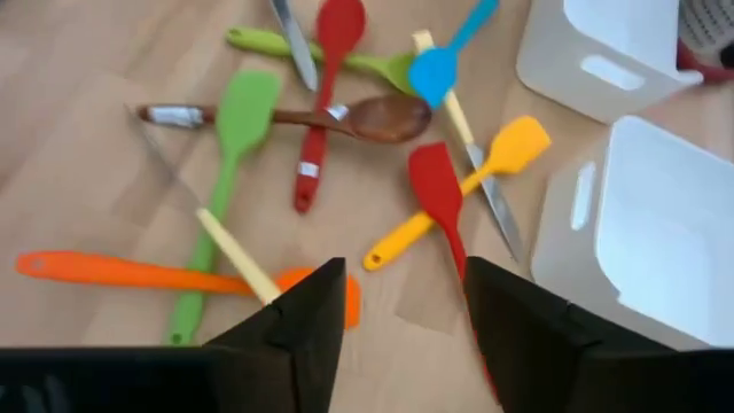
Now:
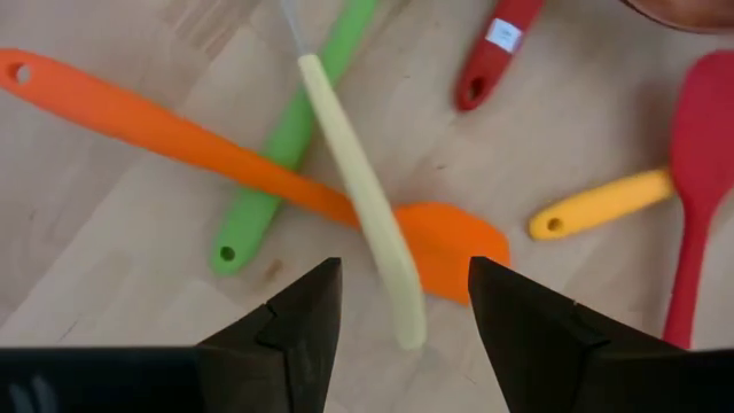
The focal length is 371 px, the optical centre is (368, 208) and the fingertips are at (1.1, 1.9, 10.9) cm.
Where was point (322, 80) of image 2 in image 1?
[212, 219]
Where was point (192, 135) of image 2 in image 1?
[143, 268]
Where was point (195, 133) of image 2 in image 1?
[145, 266]
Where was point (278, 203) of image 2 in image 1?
[203, 295]
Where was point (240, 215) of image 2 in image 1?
[181, 309]
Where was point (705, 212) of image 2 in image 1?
[453, 224]
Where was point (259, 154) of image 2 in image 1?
[186, 269]
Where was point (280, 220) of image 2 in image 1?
[208, 306]
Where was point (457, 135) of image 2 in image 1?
[303, 227]
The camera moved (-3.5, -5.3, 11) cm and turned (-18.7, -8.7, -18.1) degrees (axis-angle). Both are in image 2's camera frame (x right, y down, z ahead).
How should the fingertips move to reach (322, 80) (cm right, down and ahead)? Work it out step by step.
In image 1: (212, 219)
Lens distortion: small, but the shift is too small to rely on once the turn is undone
Estimated depth ≈ 14.3 cm
Right of the camera = (x - centre x) × depth / focal length = (322 - 368) × 14.3 / 371 = -1.8 cm
Down from the camera = (y - centre y) × depth / focal length = (80 - 208) × 14.3 / 371 = -4.9 cm
Offset = (right, down, depth) - fingertips = (-1.8, -4.9, 14.3) - (1.1, 1.9, 10.9) = (-2.9, -6.8, 3.4) cm
Between the fingers? no
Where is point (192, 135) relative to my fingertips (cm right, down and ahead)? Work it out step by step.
In image 1: (143, 268)
Lens distortion: small
Corrected for the turn = (143, 268) rotated by (18.7, 8.7, 18.1) degrees = (220, 86)
Shift in y = 86 - 135 = -49 px
Pixels from centre = 86 - 208 = -122 px
Depth = (focal length × move down - pixels from centre × move ahead) / shift = (371 × (-5.3) - (-122) × 11) / (-49) = (-1966.3 - (-1342)) / (-49) = -624.3 / (-49) = 12.7 cm
Right of the camera = (x - centre x) × depth / focal length = (192 - 368) × 12.7 / 371 = -6.0 cm
Down from the camera = (y - centre y) × depth / focal length = (135 - 208) × 12.7 / 371 = -2.5 cm
Offset = (right, down, depth) - fingertips = (-6.0, -2.5, 12.7) - (1.1, 1.9, 10.9) = (-7.1, -4.4, 1.8) cm
Between the fingers? no
